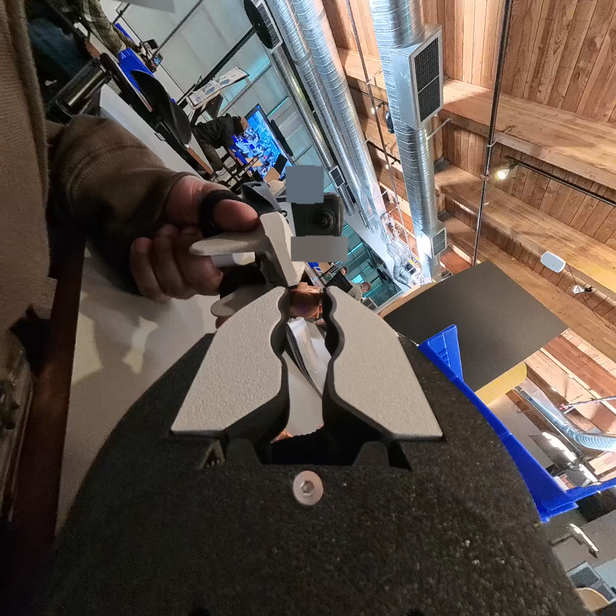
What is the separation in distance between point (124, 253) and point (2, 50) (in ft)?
0.415

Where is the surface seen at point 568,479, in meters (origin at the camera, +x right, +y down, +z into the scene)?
(1.279, 0.842, 1.267)

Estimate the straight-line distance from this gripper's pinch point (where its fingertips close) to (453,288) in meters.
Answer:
0.770

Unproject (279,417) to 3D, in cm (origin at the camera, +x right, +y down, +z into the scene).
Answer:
(-0.8, 3.1, 7.2)

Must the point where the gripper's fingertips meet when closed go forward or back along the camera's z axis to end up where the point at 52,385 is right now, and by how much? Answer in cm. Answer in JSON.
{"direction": "back", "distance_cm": 1.8}

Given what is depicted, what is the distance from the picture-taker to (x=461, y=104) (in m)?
2.849

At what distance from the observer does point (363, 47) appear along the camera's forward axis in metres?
3.911

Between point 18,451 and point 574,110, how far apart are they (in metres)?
3.687

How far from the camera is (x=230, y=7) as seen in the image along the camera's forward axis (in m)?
4.754

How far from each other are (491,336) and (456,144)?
165.66 inches

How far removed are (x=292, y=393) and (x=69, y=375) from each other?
23.2cm

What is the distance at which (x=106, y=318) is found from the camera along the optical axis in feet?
0.555

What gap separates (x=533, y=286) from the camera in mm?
4035

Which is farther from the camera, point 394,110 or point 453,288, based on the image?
point 394,110

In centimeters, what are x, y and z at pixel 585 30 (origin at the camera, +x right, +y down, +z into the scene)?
(200.4, -200.4, 186.8)

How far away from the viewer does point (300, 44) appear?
4277 millimetres

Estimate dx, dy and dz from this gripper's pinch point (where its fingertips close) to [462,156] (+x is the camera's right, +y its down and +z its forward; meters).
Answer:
(2.240, -2.198, 3.610)

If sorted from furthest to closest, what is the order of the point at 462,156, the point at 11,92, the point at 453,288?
the point at 462,156 > the point at 453,288 > the point at 11,92

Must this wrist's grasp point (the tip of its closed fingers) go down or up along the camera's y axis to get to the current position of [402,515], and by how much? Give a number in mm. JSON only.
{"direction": "down", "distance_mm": 46}

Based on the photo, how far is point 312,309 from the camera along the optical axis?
0.442 ft

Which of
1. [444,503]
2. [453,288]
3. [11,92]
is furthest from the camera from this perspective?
[453,288]

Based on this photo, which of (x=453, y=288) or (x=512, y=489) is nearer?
(x=512, y=489)

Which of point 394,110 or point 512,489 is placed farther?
point 394,110

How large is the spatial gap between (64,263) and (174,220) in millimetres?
80

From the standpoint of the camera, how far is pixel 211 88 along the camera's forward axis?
192.5cm

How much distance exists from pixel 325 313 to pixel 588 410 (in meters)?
7.323

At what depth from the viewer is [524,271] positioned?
13.659 ft
